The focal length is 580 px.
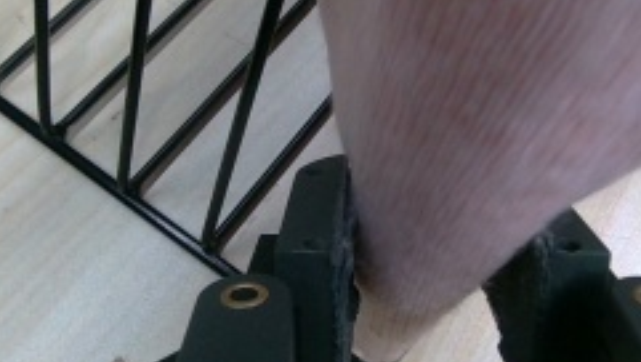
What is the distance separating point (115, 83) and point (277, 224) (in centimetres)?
7.7

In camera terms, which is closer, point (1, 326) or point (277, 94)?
point (1, 326)

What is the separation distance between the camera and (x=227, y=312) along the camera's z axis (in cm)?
6.9

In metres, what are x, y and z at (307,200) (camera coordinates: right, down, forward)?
(-0.002, 0.003, 0.089)

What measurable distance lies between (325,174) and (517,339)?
40mm

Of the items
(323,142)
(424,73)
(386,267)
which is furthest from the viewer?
(323,142)

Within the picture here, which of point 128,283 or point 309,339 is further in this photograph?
point 128,283

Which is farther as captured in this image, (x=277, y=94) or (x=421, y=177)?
(x=277, y=94)

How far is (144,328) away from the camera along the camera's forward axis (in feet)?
0.582

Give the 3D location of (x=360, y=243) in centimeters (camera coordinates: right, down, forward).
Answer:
(0.7, 1.0, 9.4)

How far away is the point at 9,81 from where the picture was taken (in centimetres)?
20.5

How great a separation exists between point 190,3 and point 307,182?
0.144 m

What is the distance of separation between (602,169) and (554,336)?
2.6cm

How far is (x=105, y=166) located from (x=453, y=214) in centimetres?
14.8

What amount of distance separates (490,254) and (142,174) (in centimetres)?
13.6

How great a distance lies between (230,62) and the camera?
210mm

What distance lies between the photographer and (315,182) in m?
0.096

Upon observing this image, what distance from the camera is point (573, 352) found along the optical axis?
78 mm

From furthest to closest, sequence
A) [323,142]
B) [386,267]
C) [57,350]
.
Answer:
[323,142], [57,350], [386,267]

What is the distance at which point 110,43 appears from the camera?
212 mm

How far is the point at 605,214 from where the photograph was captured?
194 millimetres

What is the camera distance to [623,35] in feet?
0.164

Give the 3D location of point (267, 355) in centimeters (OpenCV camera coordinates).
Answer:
(-0.5, 1.8, 6.2)
